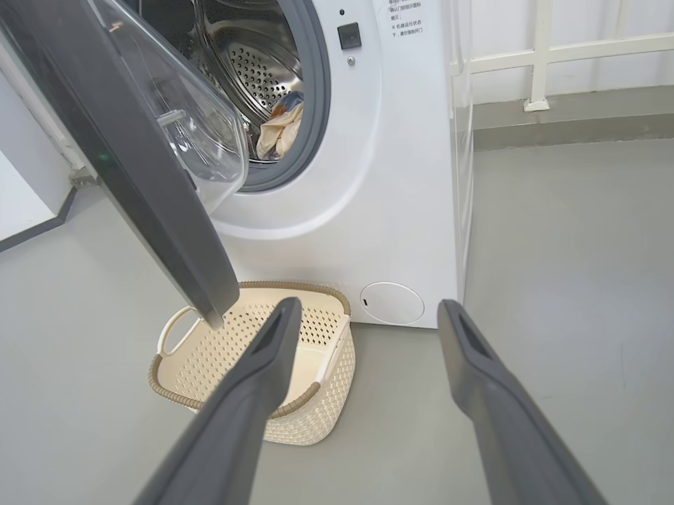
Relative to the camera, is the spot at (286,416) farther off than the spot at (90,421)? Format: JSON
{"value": false}
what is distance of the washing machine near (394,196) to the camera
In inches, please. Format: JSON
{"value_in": 16.2}
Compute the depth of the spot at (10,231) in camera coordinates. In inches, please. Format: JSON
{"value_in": 53.9}
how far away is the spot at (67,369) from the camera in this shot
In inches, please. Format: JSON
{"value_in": 29.9}
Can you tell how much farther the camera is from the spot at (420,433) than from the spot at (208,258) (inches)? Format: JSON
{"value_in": 8.2}
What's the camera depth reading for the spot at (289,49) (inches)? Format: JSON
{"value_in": 26.8}
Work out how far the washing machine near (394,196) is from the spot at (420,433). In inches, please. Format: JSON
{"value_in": 12.1}
